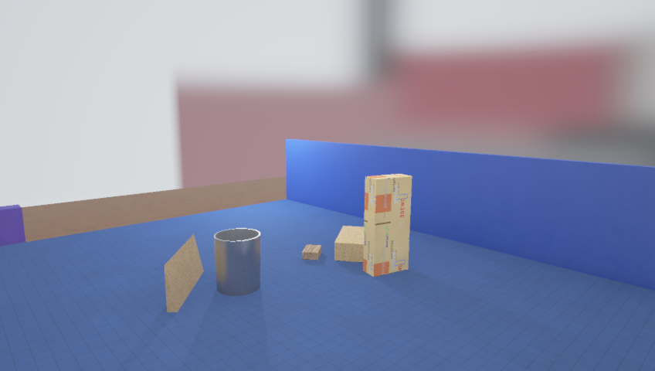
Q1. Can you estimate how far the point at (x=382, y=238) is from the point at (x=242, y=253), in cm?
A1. 25

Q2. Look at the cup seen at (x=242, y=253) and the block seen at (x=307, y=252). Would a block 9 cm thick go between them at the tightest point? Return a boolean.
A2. True

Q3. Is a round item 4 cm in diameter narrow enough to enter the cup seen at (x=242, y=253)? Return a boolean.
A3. True

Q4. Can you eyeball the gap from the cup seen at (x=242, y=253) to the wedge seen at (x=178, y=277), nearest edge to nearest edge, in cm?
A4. 4

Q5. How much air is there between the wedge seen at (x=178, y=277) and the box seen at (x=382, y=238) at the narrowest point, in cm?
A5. 29

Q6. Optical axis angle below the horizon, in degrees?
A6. 10

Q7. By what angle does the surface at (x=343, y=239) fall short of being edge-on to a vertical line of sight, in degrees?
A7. 89

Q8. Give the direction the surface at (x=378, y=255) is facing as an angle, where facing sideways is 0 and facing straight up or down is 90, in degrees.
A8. 0

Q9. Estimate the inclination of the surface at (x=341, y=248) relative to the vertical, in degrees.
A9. 0

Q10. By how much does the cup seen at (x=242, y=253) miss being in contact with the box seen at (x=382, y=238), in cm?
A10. 19

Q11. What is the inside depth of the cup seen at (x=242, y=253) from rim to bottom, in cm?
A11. 9

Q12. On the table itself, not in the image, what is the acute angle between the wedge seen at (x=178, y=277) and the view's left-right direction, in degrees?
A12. 87

